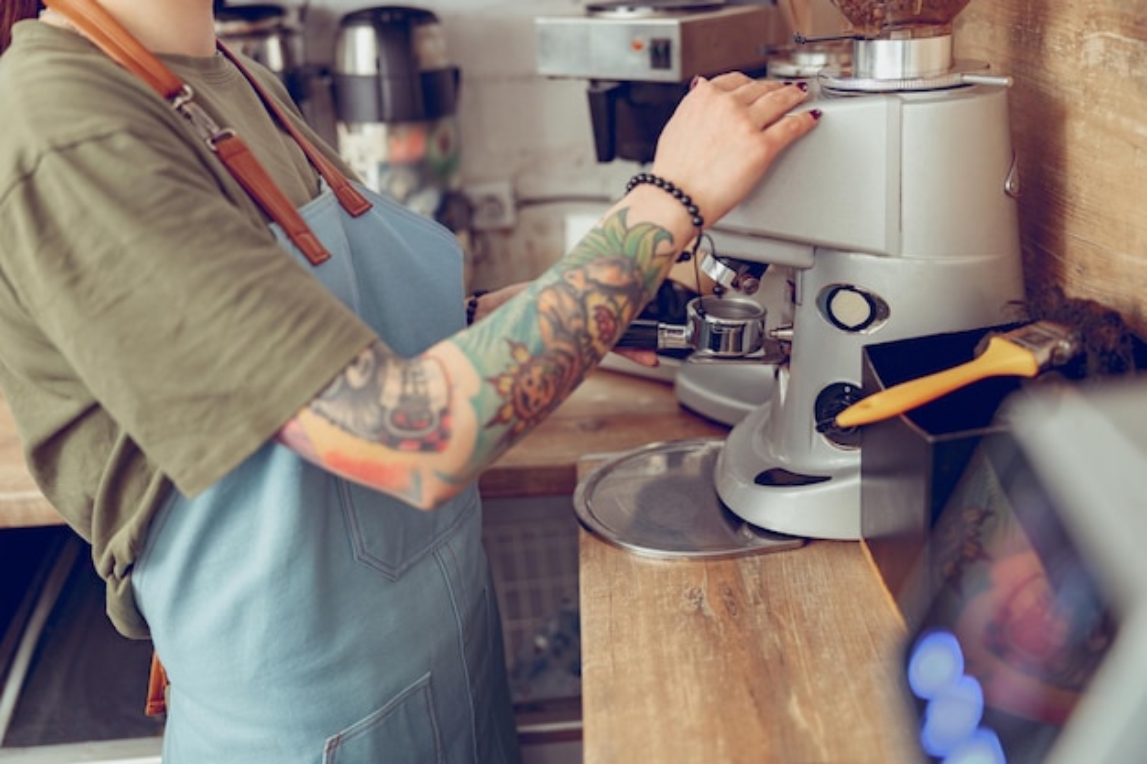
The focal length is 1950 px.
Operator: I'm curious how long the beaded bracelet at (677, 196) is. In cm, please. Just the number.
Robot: 6
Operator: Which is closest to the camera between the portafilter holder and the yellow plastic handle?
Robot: yellow plastic handle
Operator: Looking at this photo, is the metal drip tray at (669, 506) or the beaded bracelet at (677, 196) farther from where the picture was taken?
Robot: metal drip tray
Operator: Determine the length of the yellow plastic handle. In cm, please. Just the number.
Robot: 14
